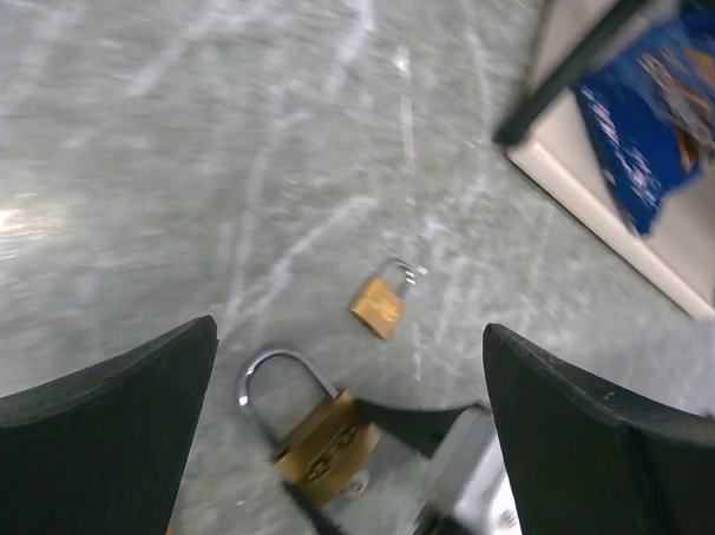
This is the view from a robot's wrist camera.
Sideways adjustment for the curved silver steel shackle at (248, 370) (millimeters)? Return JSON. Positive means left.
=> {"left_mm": 69}
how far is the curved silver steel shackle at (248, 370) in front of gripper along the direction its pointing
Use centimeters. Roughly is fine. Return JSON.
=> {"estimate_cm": 6}
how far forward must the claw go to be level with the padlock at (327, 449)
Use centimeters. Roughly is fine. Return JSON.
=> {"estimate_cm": 2}
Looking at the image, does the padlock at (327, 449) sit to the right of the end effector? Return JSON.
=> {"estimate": false}
